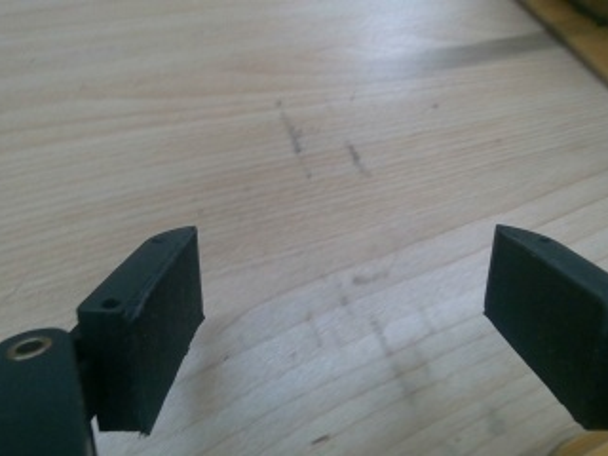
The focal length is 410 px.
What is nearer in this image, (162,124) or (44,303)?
(44,303)

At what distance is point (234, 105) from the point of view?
17.2 centimetres

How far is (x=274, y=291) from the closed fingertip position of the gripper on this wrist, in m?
0.03

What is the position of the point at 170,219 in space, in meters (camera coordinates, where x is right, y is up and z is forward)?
(-0.047, 0.003, 0.143)

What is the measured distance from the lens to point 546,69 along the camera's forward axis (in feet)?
0.66

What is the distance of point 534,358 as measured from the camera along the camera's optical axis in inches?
3.29

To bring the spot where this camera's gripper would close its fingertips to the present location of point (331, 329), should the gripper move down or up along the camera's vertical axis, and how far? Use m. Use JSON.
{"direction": "down", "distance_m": 0.025}

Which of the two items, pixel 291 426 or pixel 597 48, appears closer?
pixel 291 426

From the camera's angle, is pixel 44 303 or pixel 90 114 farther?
pixel 90 114

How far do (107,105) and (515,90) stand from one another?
7.14 inches

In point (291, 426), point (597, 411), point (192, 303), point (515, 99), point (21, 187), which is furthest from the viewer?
point (515, 99)

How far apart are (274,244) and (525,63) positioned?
6.27 inches

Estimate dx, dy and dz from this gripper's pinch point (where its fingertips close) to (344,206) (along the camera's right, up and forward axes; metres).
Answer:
(0.005, 0.014, 0.039)

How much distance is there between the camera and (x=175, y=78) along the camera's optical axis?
0.18 meters

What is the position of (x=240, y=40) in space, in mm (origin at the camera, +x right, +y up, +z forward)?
(-30, 88, 193)

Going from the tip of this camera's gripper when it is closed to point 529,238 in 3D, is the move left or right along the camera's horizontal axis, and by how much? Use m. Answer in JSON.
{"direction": "right", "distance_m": 0.039}

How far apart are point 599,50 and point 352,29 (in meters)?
0.12

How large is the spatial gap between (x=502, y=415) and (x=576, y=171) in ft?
0.35

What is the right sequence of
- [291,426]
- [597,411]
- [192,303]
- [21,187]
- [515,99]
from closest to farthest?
[597,411] < [192,303] < [291,426] < [21,187] < [515,99]

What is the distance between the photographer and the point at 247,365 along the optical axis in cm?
12.1

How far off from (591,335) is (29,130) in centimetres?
18.7

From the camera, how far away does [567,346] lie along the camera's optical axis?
0.244 feet

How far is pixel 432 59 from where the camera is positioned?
0.647 ft

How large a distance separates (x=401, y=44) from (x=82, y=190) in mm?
158

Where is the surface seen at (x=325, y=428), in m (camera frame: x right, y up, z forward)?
(0.006, -0.056, 0.114)

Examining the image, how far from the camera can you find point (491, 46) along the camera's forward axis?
0.21 meters

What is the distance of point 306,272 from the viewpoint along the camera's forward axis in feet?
0.45
